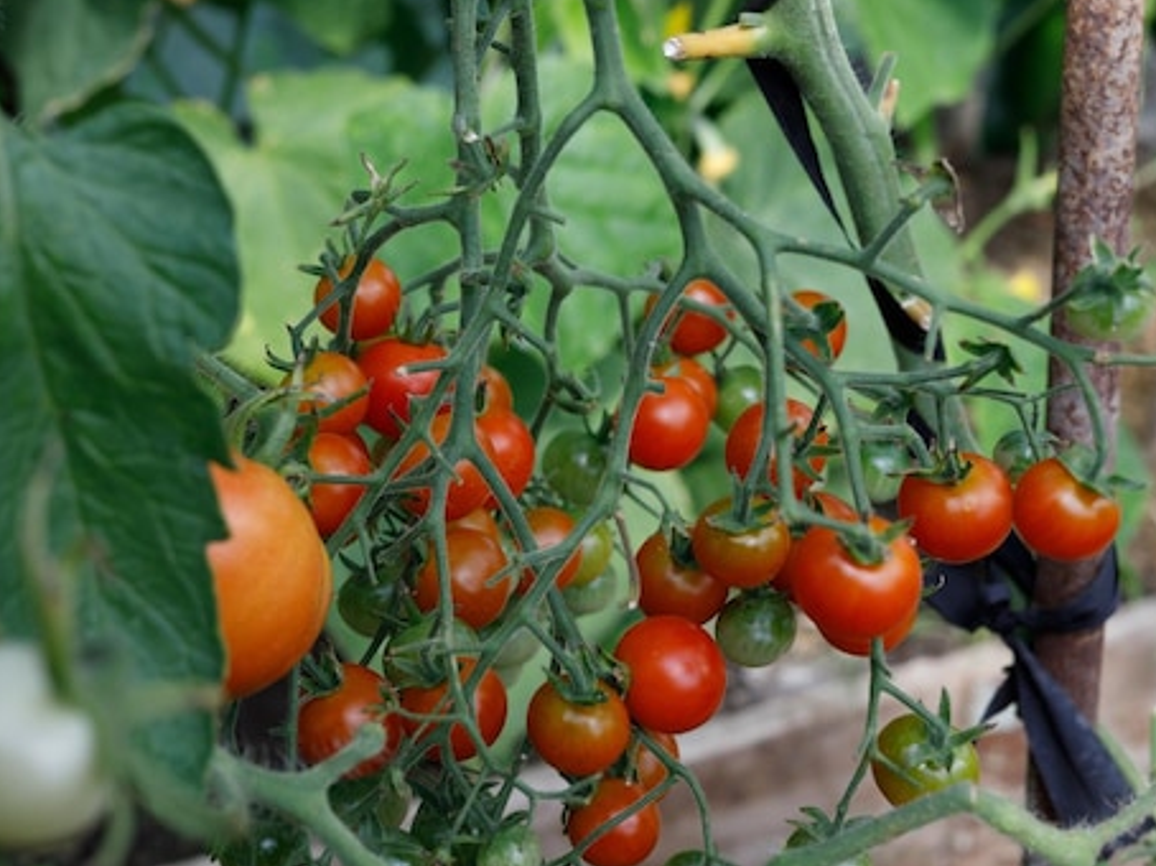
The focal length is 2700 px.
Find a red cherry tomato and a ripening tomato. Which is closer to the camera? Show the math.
Red cherry tomato: at (670, 673), depth ≈ 68.9 cm
Ripening tomato: at (266, 576), depth ≈ 58.7 cm
Comparison: 58.7 < 68.9
Answer: ripening tomato
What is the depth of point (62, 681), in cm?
47.3
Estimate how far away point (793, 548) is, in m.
0.684
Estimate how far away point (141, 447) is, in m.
0.571
